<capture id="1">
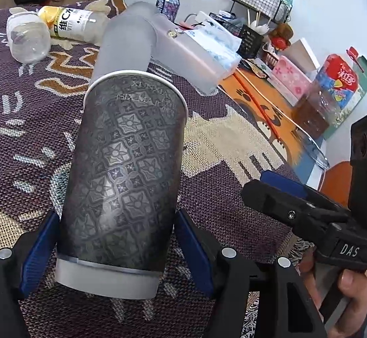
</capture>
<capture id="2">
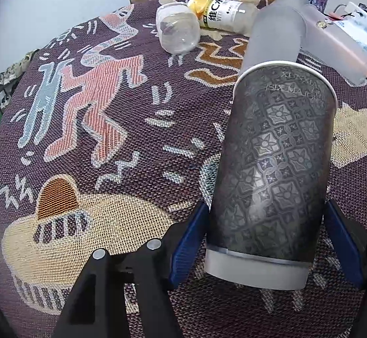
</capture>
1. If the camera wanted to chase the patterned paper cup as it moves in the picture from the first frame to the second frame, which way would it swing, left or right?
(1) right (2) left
(1)
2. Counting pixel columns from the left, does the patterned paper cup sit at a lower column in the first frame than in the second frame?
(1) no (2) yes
(2)
